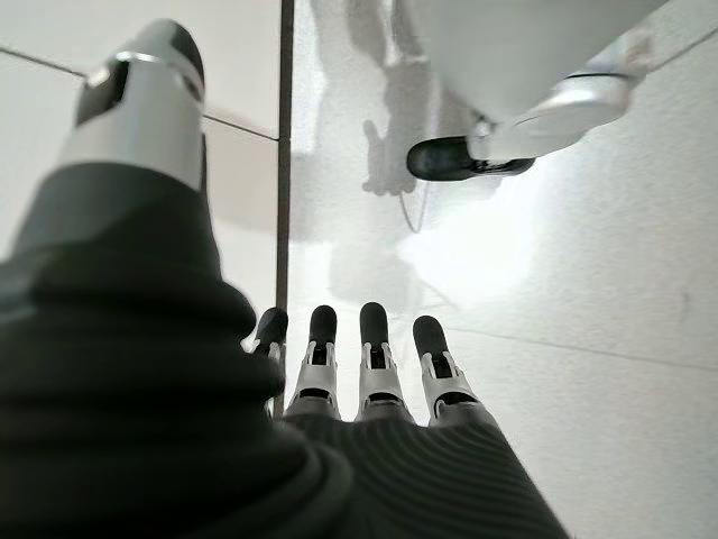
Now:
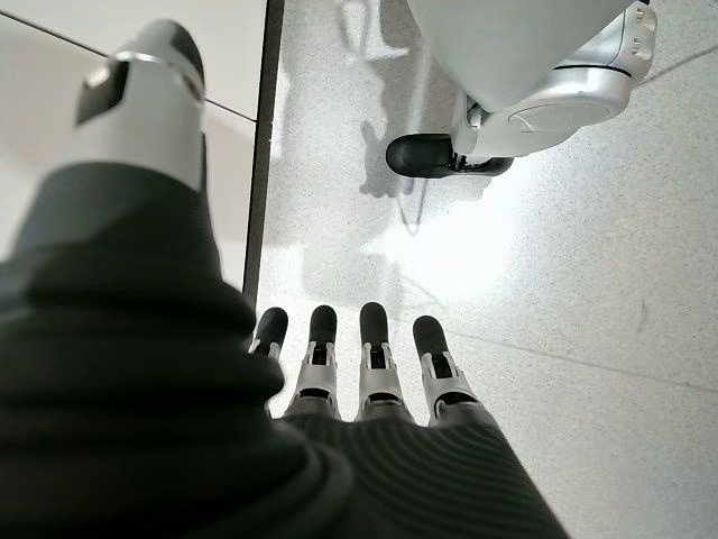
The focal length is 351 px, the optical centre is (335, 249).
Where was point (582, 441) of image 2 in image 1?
[632, 437]
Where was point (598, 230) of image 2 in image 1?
[631, 221]
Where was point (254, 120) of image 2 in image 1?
[274, 138]
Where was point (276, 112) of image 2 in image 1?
[294, 129]
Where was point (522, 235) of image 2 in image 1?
[551, 231]
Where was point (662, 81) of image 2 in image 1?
[682, 66]
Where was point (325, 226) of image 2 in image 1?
[350, 236]
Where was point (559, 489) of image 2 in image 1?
[611, 487]
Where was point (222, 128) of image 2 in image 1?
[247, 151]
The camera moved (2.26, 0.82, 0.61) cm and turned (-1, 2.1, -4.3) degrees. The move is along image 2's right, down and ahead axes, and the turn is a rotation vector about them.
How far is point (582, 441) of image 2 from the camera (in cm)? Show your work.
Same point in image 1: (632, 437)
Lens distortion: too large to triangulate
Depth ≈ 57.0 cm
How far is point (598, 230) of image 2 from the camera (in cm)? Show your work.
Same point in image 1: (631, 221)
Lens distortion: too large to triangulate
Depth ≈ 52.4 cm
